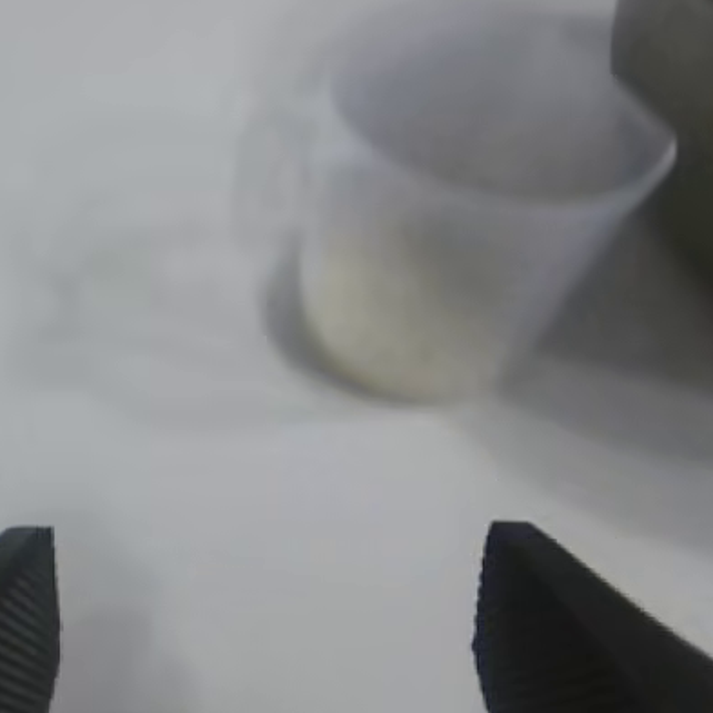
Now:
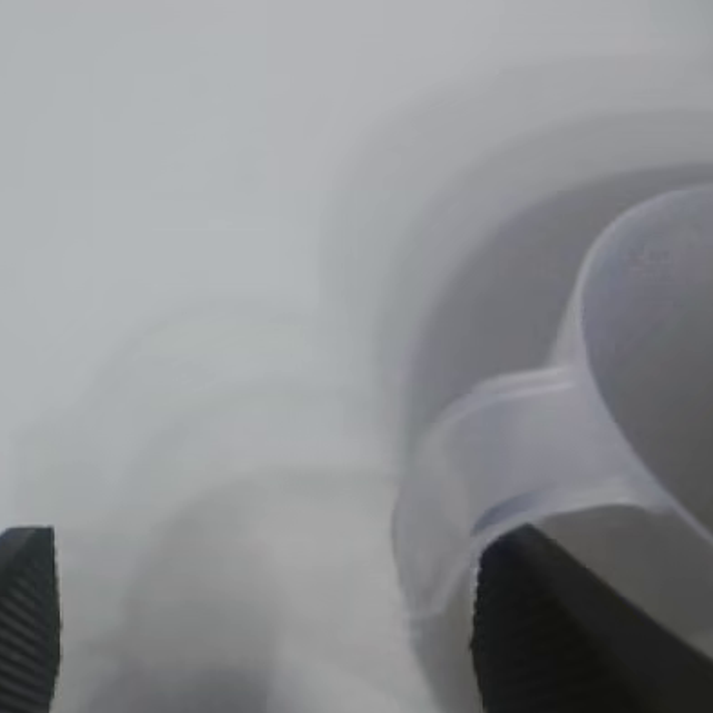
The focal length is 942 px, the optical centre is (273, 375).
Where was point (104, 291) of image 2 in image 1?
[80, 110]
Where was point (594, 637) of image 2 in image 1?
on the gripper
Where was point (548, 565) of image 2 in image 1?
on the gripper
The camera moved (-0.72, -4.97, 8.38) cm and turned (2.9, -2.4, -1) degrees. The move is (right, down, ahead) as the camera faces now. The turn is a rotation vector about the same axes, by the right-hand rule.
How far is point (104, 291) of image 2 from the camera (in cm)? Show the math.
In image 1: (80, 110)
Lens distortion: small
With the camera's turn undone = (80, 110) rotated by (-2.9, 2.4, 1) degrees = (127, 160)
Disparity in y = 160 − 291 = -131 px
Pixels from centre = 160 − 375 = -215 px
Depth = (focal length × move down − pixels from centre × move ahead) ÷ disparity = (942 × (-4.97) − (-215) × 8.38) ÷ (-131) = (-4681.74 − (-1801.7)) ÷ (-131) = -2880.04 ÷ (-131) = 22.0 cm
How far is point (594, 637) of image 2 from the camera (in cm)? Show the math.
In image 1: it moves with the camera, so can't triangulate
Depth by eye ≈ 9.1 cm
